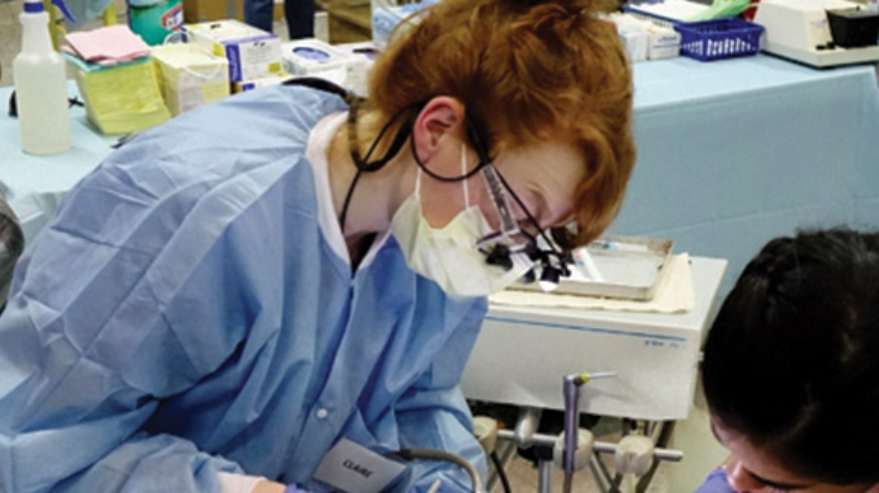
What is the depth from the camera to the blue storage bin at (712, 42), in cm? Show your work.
Edges: (679, 44), (762, 35)
Physical span parallel to the image plane ≈ 20.8 cm
Span in the image = √((762 − 679)² + (44 − 35)²) = 83 px
Focal length ≈ 1260 px
Depth = focal length × physical span ÷ span in the image = 1260 × 20.8 ÷ 83 = 315.8 cm
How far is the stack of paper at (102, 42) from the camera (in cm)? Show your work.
Edges: (66, 50), (140, 37)
Physical span parallel to the image plane ≈ 15.6 cm
Span in the image = √((140 − 66)² + (50 − 37)²) = 75 px
Depth = focal length × physical span ÷ span in the image = 1260 × 15.6 ÷ 75 = 262.1 cm
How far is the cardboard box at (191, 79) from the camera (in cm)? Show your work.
Edges: (173, 43), (190, 110)
Physical span parallel to the image plane ≈ 14.2 cm
Span in the image = √((190 − 173)² + (110 − 43)²) = 69 px
Depth = focal length × physical span ÷ span in the image = 1260 × 14.2 ÷ 69 = 259.3 cm
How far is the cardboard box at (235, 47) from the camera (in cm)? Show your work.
Edges: (187, 40), (280, 40)
Physical span parallel to the image plane ≈ 19.7 cm
Span in the image = 280 − 187 = 93 px
Depth = focal length × physical span ÷ span in the image = 1260 × 19.7 ÷ 93 = 266.9 cm
